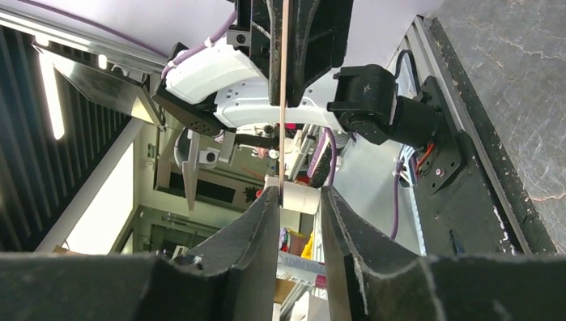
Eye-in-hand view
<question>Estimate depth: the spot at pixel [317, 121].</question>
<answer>Somewhere near 479 millimetres.</answer>
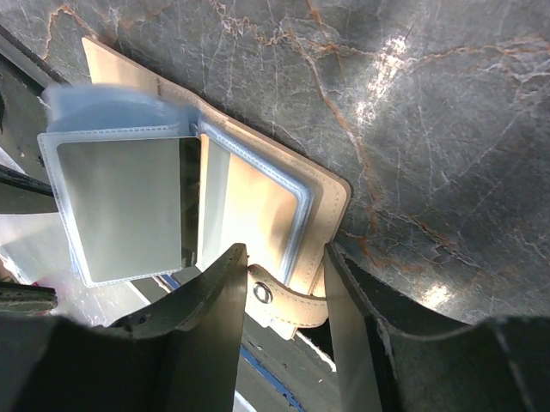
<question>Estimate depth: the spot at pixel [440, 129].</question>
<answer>Somewhere near 102 millimetres.</answer>
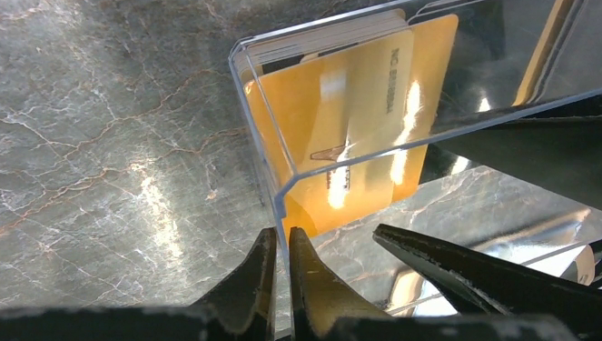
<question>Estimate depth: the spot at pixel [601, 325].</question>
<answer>Somewhere near 85 millimetres.</answer>
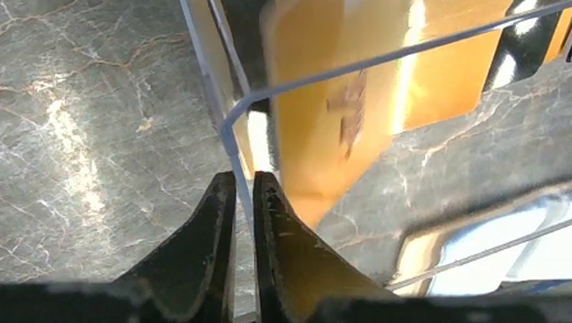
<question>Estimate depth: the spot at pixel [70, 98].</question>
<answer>Somewhere near 149 millimetres.</answer>
